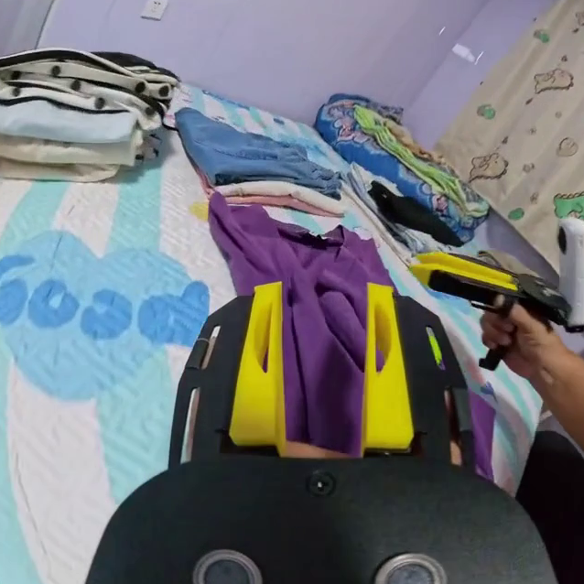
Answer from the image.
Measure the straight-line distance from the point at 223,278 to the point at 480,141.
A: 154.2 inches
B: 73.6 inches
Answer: B
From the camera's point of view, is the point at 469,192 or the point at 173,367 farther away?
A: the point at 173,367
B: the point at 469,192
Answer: B
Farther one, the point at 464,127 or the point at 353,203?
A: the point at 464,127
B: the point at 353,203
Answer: A
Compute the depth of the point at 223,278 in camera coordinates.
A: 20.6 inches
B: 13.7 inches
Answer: B
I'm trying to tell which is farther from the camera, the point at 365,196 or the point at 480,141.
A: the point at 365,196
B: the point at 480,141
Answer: B
